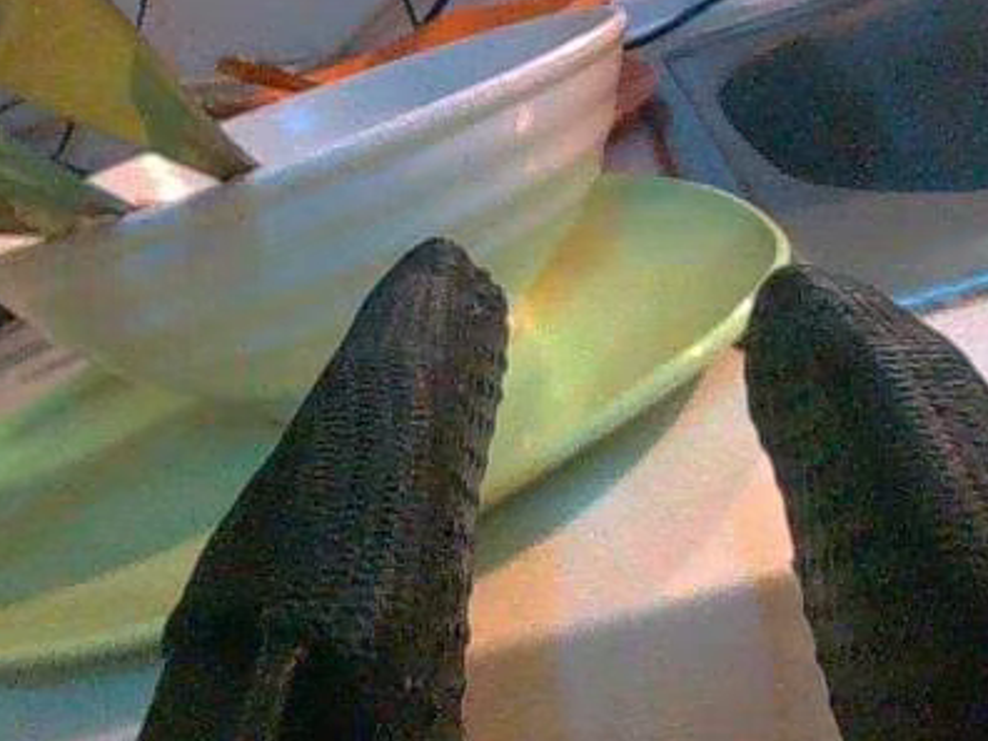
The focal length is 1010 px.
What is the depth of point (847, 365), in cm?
8.0
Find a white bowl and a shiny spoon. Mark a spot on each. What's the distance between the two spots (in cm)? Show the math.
White bowl: at (220, 293), depth ≈ 18.1 cm
Shiny spoon: at (21, 23), depth ≈ 12.5 cm
Difference in the image plane ≈ 3.8 cm
Depth difference = 18.1 − 12.5 = 5.6 cm
Total distance = √(difference in the image plane² + depth difference²) = √(3.8² + 5.6²) = 6.8 cm
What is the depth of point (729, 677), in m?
0.146
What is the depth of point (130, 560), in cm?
20.3
